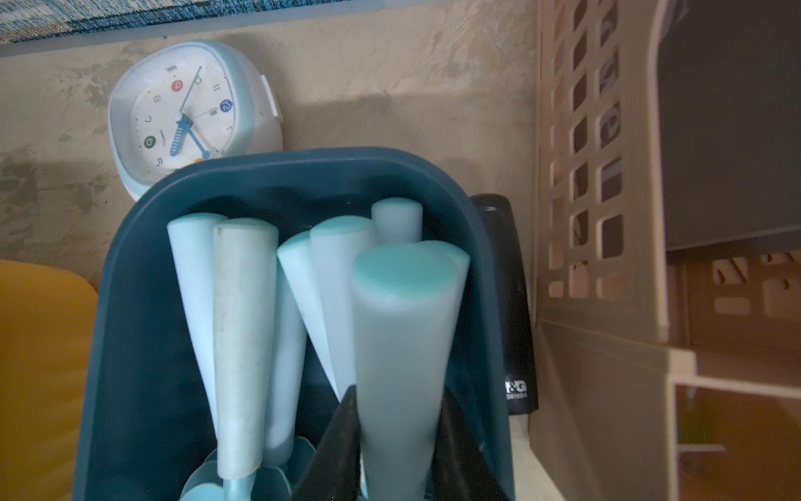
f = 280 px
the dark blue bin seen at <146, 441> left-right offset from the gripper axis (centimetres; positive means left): +11.8
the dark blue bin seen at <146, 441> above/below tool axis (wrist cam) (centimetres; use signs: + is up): -4.6
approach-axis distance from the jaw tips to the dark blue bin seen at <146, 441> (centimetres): 1.6
